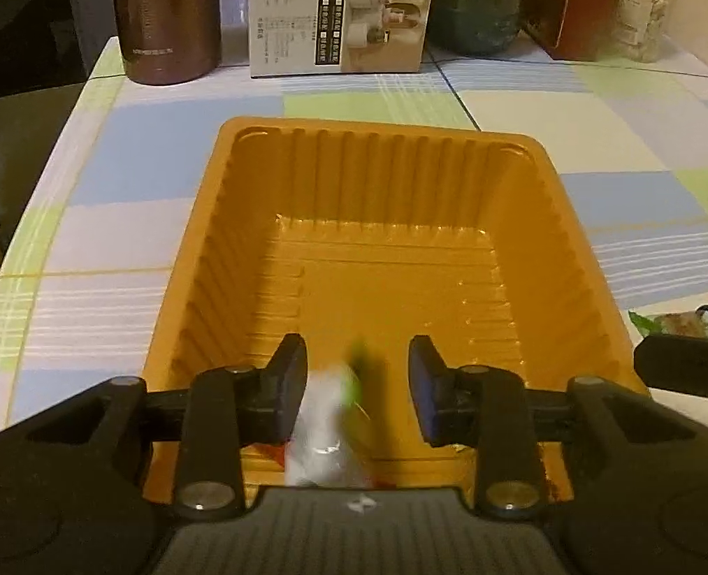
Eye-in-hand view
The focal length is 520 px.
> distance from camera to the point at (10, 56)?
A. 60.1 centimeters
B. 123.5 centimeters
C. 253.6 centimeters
A
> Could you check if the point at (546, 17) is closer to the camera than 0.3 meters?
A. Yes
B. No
B
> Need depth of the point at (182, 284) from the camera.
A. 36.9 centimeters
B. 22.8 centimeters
B
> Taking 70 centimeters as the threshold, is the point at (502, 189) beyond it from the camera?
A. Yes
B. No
B
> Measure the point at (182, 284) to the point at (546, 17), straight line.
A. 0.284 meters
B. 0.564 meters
B
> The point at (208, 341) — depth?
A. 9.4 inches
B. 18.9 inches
A
